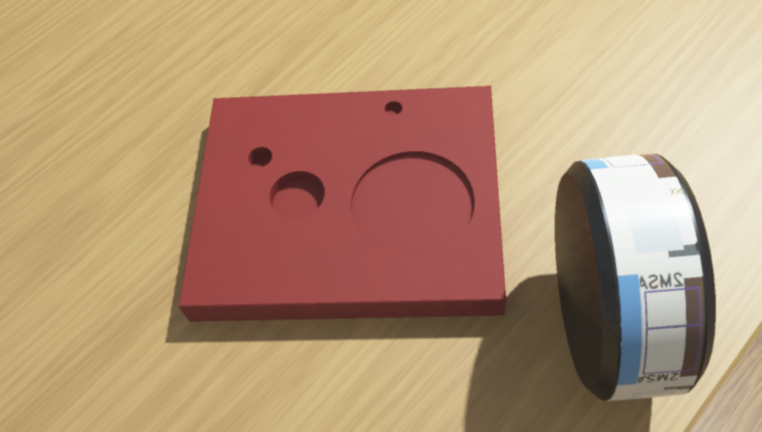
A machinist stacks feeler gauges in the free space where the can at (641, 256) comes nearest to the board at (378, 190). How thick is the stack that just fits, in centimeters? 2.1
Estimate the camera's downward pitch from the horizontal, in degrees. 58
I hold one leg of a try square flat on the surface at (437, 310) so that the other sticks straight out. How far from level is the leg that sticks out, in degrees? 0
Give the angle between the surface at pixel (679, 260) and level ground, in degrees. 23
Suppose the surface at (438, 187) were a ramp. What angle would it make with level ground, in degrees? 0
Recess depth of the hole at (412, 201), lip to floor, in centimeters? 0.3
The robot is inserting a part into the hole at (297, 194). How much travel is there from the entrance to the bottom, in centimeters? 0.7
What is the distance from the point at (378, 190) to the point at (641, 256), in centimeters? 13.5
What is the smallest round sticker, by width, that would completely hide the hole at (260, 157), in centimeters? 1.1
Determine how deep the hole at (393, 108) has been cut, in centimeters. 0.4
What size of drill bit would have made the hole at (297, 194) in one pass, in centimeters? 2.5
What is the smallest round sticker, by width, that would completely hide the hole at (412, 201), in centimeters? 5.3
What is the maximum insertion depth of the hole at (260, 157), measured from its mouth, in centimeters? 0.8
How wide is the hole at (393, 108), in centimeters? 0.9
